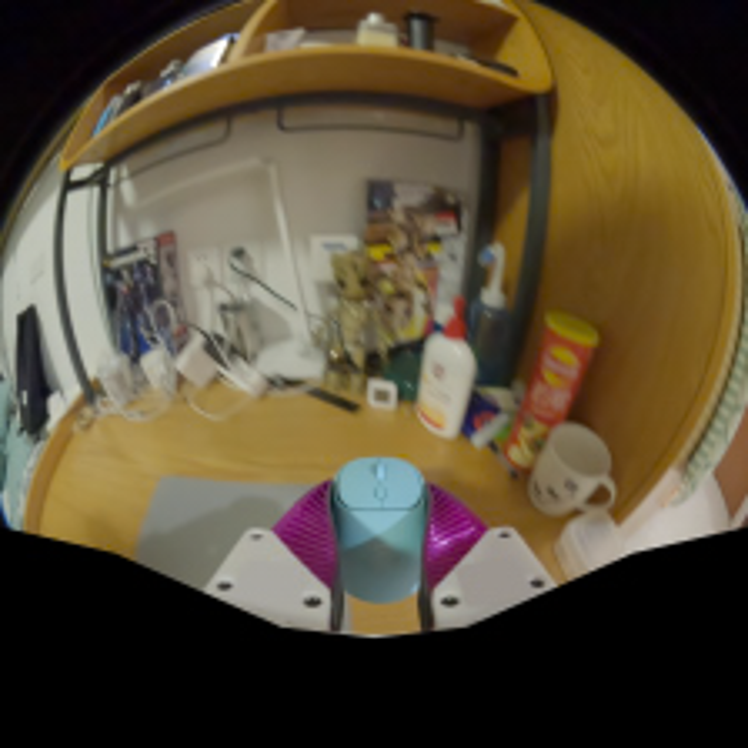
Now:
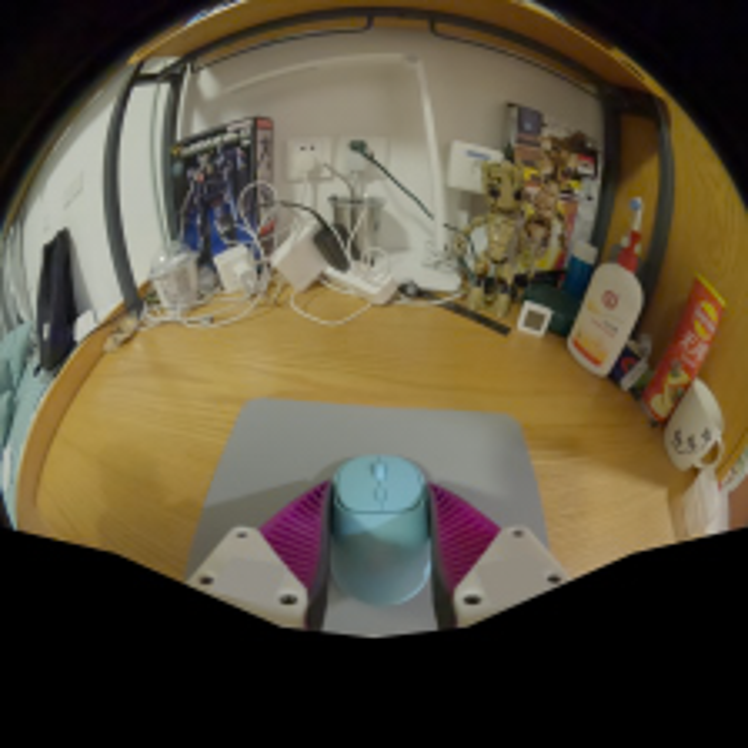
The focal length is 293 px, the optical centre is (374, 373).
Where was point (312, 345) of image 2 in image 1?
[202, 436]
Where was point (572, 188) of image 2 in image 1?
[431, 253]
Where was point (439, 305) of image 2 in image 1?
[305, 391]
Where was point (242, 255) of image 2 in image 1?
[159, 358]
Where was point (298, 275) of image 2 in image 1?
[198, 375]
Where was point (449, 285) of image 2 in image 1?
[313, 371]
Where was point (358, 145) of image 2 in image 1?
[238, 252]
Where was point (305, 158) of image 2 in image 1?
[200, 268]
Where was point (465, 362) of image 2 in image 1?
[307, 443]
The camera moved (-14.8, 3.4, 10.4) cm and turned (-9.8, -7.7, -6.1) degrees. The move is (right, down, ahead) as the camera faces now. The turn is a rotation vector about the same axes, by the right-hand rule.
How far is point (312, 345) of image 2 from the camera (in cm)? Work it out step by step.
Match in image 1: (202, 436)
Lens distortion: too large to triangulate
Estimated depth ~ 33.3 cm
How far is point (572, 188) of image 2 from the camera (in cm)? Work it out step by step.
Match in image 1: (431, 253)
Lens distortion: too large to triangulate
Estimated depth ~ 33.5 cm
